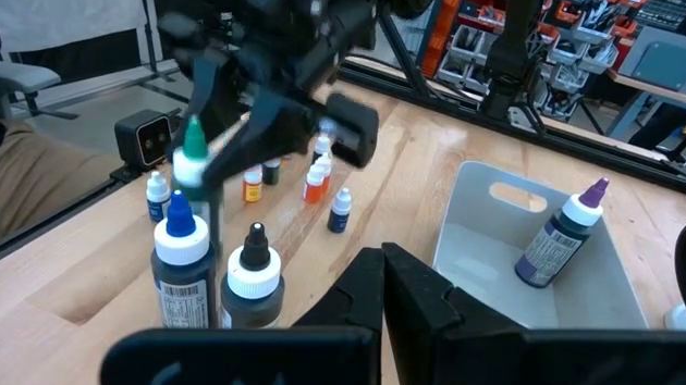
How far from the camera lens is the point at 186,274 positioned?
0.193m

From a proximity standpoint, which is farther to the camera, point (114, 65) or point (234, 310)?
point (114, 65)

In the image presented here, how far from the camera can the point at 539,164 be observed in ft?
1.885

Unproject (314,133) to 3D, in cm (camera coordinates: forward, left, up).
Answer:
(24.6, 2.0, 4.1)

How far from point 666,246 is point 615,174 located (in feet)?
0.606

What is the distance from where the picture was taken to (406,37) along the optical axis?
97.98 inches

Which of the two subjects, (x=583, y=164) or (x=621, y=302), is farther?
(x=583, y=164)

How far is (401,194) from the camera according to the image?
1.416 feet

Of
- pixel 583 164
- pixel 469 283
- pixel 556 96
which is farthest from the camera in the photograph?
pixel 556 96

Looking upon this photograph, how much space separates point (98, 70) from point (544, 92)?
2642mm

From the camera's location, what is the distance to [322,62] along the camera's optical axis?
0.844ft

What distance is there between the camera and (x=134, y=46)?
2323mm

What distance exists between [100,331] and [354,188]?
273 millimetres

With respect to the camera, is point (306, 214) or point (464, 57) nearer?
point (306, 214)

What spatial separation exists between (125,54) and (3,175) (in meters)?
2.116

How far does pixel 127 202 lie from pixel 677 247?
0.520m

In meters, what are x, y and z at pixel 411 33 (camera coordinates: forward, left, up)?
(2.464, -0.476, 1.113)

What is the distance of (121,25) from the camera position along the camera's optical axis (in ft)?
7.072

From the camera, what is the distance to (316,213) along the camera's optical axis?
37.1 centimetres

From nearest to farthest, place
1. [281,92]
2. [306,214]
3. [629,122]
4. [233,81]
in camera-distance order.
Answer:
[281,92] < [233,81] < [306,214] < [629,122]

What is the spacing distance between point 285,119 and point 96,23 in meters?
2.414

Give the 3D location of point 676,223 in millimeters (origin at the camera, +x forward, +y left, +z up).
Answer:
(506, -487, -45)

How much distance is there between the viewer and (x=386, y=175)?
17.99 inches
